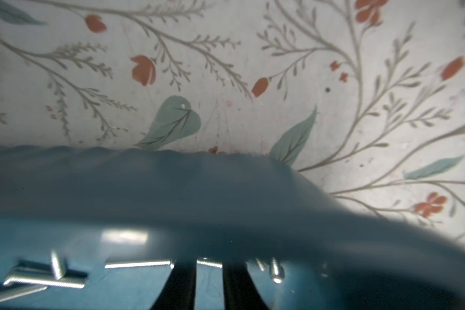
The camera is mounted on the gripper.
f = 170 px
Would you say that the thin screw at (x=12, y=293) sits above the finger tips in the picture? No.
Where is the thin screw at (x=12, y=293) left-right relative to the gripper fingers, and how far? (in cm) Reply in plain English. Laterally, the thin screw at (x=12, y=293) lies away from the gripper tips by 12.6cm left.
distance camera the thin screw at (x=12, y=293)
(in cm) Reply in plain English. Relative to the camera, the thin screw at (x=12, y=293) sits at a depth of 11.0cm.
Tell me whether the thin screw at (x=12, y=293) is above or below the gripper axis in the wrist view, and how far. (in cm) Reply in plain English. In end-effector coordinates, the vertical delta from the gripper's pointing axis to the thin screw at (x=12, y=293) is 3.6cm down.
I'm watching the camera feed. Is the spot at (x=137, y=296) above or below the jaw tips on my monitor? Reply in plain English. The spot at (x=137, y=296) appears below the jaw tips in the photo.
